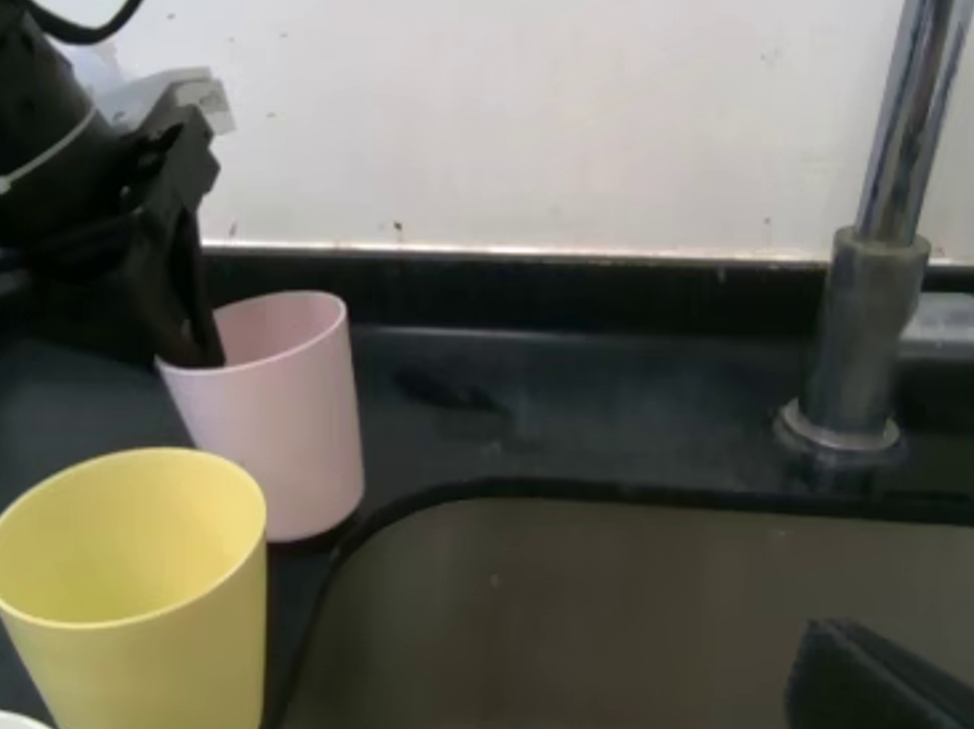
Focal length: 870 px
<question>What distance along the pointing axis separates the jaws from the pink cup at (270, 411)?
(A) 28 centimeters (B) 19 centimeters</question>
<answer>(B) 19 centimeters</answer>
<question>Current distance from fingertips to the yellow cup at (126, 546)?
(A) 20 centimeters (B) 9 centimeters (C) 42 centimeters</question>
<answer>(A) 20 centimeters</answer>
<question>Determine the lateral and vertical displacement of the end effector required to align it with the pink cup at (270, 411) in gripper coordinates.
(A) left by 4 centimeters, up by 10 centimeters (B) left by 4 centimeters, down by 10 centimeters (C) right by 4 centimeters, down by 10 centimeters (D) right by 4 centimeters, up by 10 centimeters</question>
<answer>(B) left by 4 centimeters, down by 10 centimeters</answer>
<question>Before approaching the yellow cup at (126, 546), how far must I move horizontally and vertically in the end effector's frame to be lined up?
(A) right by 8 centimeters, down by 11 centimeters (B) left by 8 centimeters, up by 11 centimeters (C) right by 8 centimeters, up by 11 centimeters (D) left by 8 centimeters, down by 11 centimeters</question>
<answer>(D) left by 8 centimeters, down by 11 centimeters</answer>
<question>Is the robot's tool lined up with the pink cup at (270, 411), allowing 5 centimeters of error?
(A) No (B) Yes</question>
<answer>(A) No</answer>
